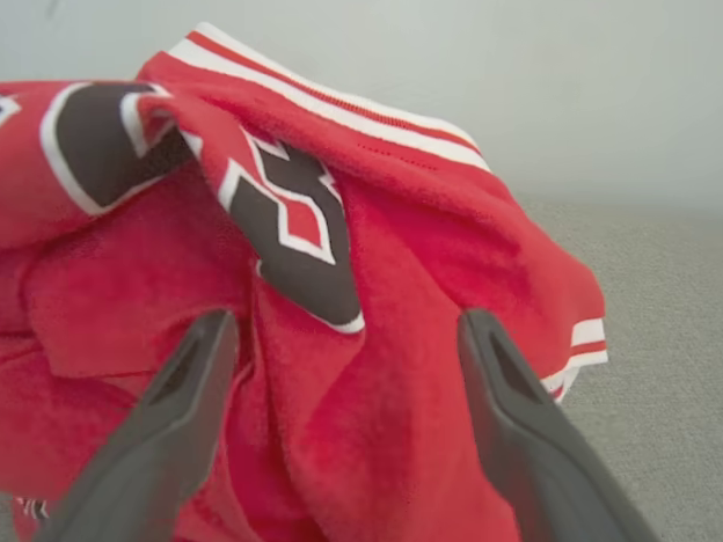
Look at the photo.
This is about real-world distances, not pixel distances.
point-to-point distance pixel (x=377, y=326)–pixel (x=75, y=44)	40 cm
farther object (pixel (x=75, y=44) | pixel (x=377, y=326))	Pixel (x=75, y=44)
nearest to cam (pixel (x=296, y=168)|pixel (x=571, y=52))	Pixel (x=296, y=168)
